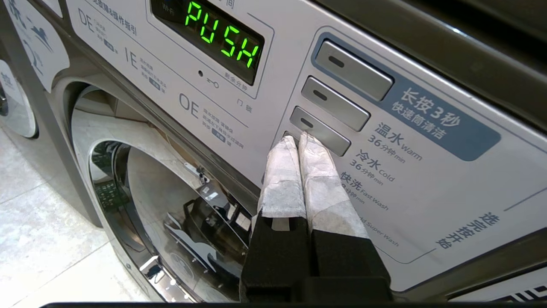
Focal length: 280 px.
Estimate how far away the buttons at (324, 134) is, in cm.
12.5
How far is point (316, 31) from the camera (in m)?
0.10
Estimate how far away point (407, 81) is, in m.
0.10
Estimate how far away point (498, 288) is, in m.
0.12
